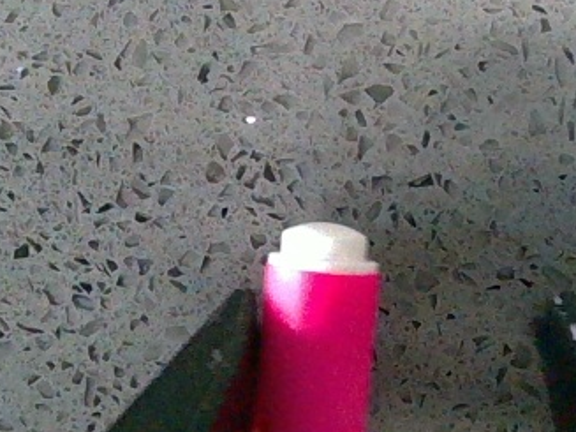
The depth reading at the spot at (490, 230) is 10.2cm.
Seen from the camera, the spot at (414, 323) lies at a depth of 10.3cm.
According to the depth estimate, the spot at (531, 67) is 10.0cm from the camera.
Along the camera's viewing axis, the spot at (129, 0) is 10.9cm out.
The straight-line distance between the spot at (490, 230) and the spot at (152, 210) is 5.1cm.
